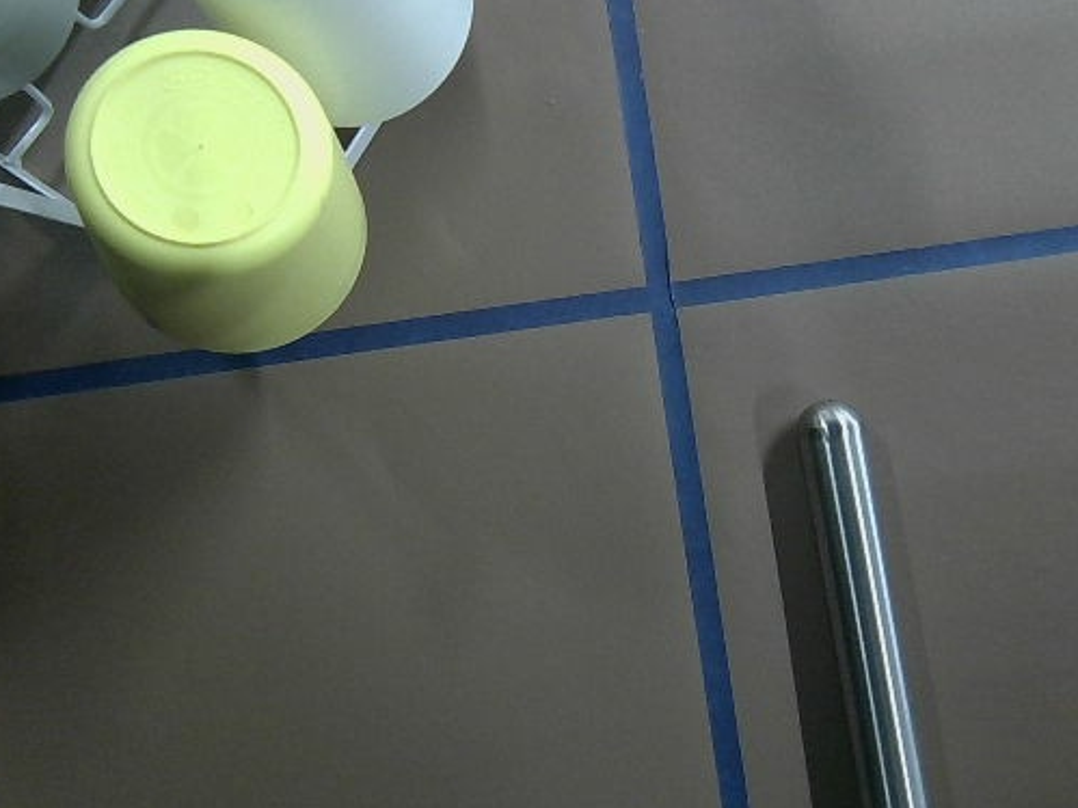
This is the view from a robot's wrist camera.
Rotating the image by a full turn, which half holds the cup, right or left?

left

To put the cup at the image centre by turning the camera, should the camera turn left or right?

left

